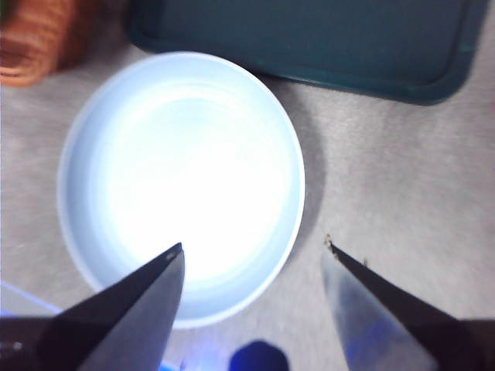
> Point to a blue plate. Not visible? Then just say 'null'.
column 182, row 186
